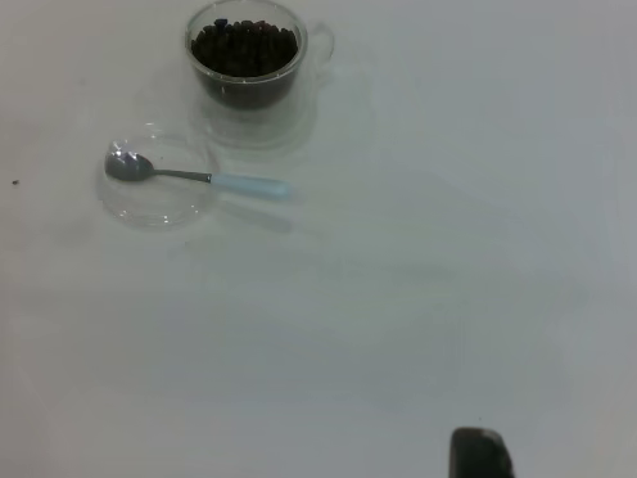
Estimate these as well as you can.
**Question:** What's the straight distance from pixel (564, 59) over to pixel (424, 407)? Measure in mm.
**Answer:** 341 millimeters

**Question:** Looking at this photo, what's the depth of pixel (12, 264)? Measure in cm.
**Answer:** 53.1 centimeters

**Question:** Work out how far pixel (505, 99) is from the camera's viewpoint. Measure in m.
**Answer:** 0.632 meters

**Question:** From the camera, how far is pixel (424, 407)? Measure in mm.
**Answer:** 481 millimeters

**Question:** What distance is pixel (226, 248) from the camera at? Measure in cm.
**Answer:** 54.4 centimeters

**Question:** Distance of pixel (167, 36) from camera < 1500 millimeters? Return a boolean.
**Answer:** true

